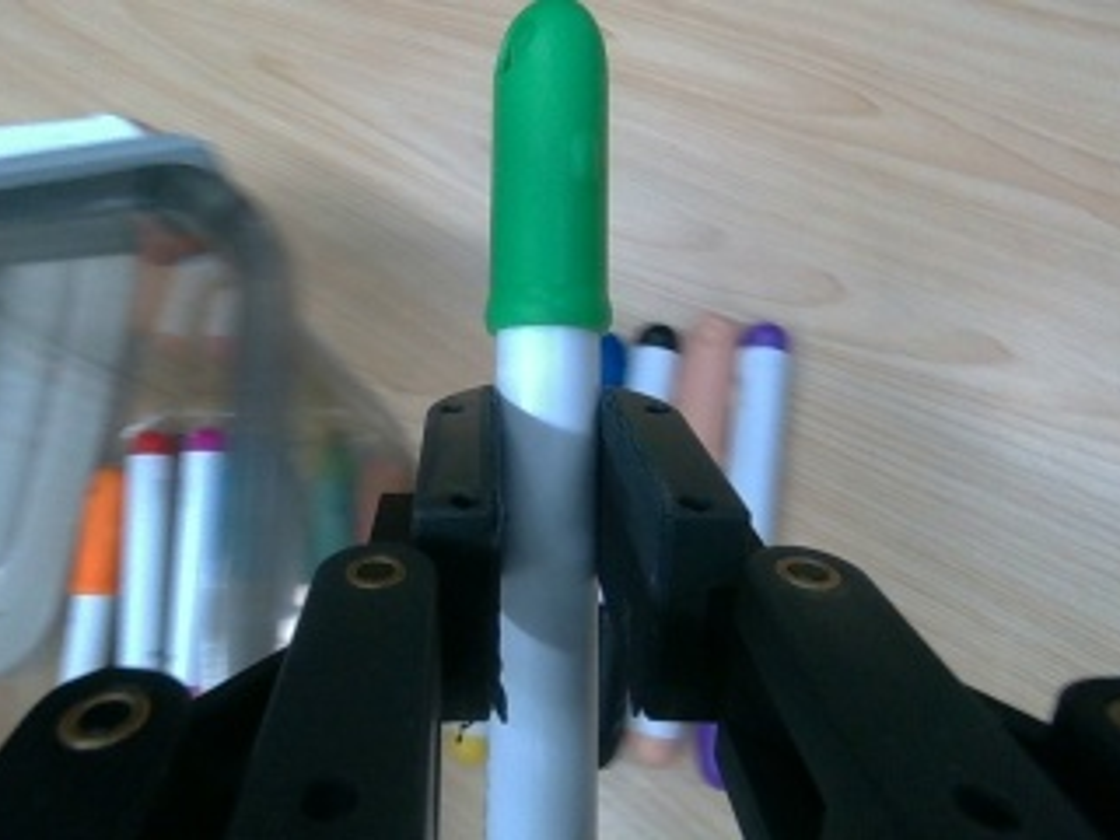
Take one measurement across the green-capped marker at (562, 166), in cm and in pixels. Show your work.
Actual size ≈ 1.5 cm
Edge pixels: (495, 166), (607, 166)
Size in the image = 607 − 495 = 112 px
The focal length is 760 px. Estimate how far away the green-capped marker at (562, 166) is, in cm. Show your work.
Distance from the camera = focal length × actual size / size in the image = 760 × 1.5 / 112 = 10.2 cm
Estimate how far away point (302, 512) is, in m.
0.255
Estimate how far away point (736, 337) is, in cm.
23.6
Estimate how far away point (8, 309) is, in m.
0.328
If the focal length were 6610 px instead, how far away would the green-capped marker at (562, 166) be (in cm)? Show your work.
Distance from the camera = focal length × actual size / size in the image = 6610 × 1.5 / 112 = 88.5 cm
